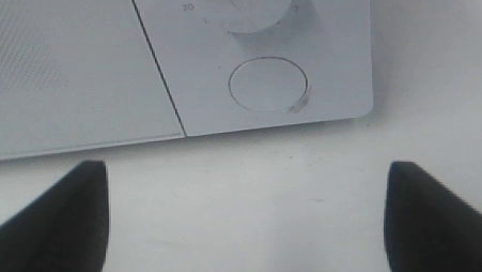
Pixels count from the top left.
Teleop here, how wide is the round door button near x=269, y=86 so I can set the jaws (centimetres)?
3.6 cm
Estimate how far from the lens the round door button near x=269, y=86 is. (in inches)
9.4 in
